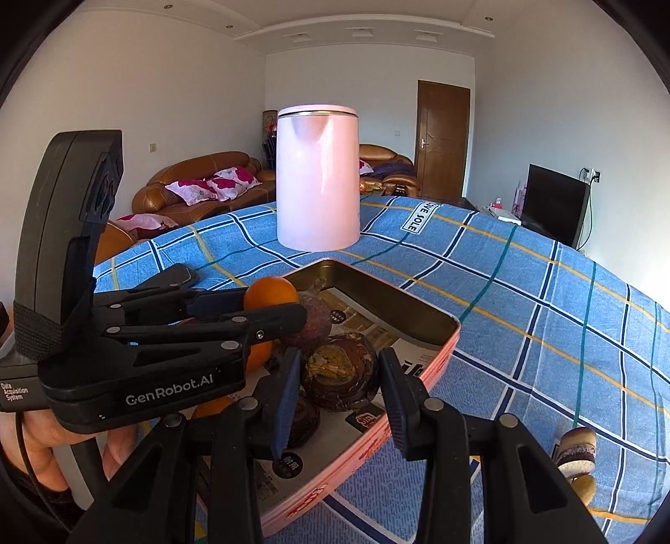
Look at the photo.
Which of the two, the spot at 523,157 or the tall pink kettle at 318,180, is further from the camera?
The spot at 523,157.
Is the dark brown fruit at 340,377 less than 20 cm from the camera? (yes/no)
Yes.
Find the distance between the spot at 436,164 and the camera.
368.3 cm.
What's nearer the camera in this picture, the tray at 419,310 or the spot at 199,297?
The spot at 199,297.
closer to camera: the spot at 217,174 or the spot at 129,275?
The spot at 129,275.
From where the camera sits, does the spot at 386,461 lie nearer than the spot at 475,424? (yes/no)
No.
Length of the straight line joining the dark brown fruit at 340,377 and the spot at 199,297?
10.4 cm.
